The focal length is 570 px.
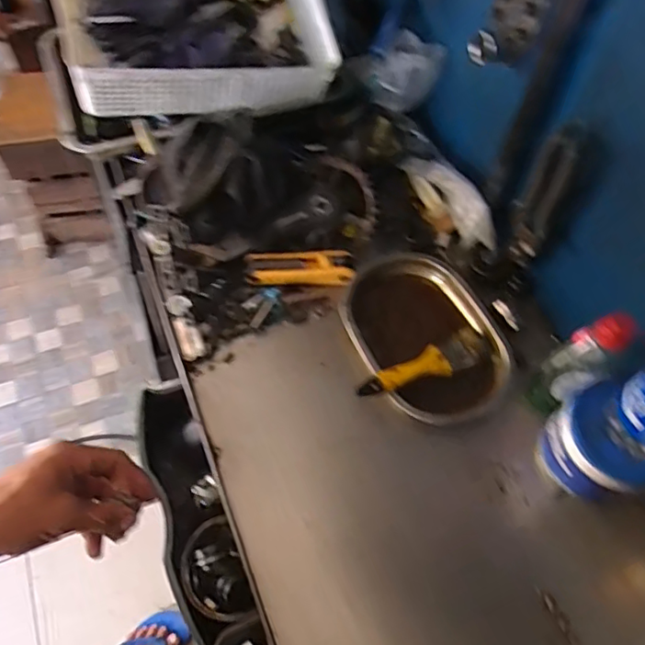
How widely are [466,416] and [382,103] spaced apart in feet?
1.426

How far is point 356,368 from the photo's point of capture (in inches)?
24.48

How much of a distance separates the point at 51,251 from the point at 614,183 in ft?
5.365

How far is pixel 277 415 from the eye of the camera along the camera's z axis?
0.608m

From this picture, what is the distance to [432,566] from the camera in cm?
53.3

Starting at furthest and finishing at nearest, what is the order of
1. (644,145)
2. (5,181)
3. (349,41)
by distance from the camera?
(5,181) > (349,41) > (644,145)

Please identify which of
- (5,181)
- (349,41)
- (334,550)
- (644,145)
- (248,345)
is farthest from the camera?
(5,181)

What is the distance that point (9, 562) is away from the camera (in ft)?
4.258

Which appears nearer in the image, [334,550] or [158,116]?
[334,550]

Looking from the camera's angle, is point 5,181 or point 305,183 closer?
point 305,183

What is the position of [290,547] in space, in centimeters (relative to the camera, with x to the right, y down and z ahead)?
(-3.0, 21.1, 53.6)

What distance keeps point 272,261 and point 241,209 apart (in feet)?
0.237

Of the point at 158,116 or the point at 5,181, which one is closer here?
the point at 158,116

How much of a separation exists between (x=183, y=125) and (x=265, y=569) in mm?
504

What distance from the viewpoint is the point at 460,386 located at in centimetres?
62.4

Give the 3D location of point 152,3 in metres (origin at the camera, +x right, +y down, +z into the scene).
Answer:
(-0.216, -0.408, 0.727)

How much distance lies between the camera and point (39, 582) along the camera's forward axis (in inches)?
50.70

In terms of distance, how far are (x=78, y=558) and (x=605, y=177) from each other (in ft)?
4.329

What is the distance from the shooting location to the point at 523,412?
0.627 meters

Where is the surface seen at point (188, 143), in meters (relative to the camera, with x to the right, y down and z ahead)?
(-0.156, -0.209, 0.666)

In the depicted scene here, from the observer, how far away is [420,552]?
1.768 ft

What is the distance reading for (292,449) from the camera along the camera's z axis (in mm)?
585

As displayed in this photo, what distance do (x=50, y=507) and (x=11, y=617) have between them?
1.084 m
